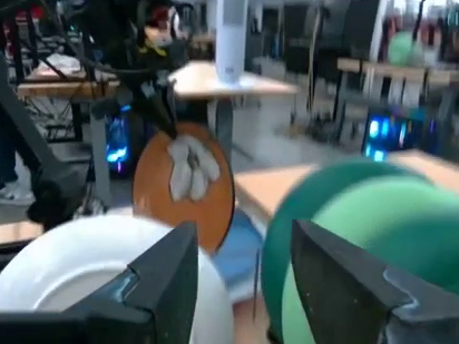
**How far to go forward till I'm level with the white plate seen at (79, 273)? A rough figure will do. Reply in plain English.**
The remaining forward travel before the fingers are even with the white plate seen at (79, 273) is 15 cm.

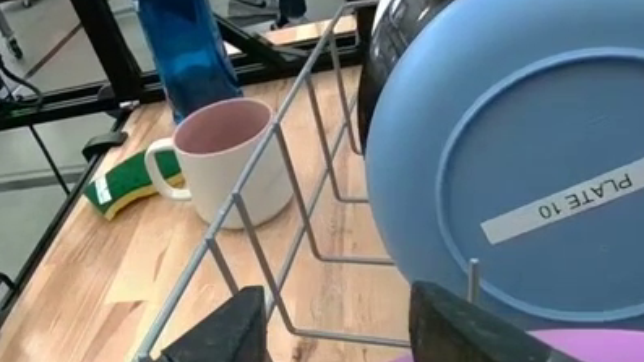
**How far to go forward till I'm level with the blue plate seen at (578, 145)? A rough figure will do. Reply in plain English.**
The remaining forward travel before the fingers are even with the blue plate seen at (578, 145) is 11 cm.

